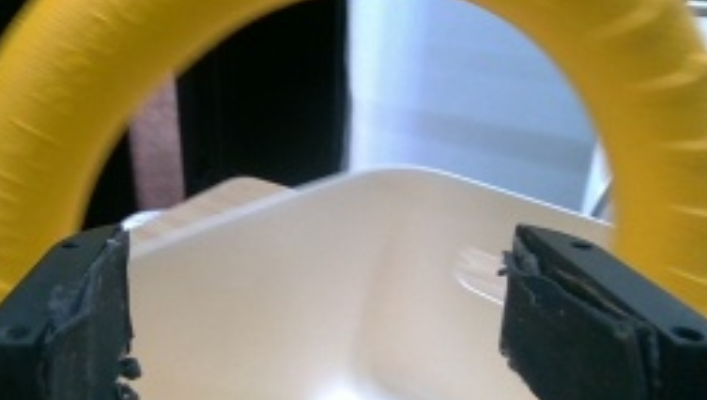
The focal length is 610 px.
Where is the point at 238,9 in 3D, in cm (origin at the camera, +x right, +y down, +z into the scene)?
(-3.3, -5.4, 17.2)

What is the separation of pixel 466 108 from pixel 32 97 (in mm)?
1550

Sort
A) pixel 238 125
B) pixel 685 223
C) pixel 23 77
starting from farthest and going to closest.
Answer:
pixel 238 125 → pixel 685 223 → pixel 23 77

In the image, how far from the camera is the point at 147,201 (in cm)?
166.5

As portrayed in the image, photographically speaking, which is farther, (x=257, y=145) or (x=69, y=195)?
(x=257, y=145)

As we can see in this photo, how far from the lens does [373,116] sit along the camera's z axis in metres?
1.735

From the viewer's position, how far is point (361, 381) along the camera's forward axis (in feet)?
1.309

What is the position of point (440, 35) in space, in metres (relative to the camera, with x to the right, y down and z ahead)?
(0.210, -0.410, 1.599)

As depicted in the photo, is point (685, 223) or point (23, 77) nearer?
point (23, 77)

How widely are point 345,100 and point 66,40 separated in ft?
5.245

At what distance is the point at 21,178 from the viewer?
6.30 inches

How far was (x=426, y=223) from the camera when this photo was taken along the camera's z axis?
38.0cm

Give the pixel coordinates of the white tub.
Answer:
(330,347)

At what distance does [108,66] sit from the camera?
16.1 centimetres

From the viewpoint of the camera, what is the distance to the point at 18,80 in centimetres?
15.6

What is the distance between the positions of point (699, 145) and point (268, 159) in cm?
154.8

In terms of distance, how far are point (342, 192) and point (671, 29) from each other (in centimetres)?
18.9

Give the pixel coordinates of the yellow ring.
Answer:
[330,63]

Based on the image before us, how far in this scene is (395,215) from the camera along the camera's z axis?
1.237 feet
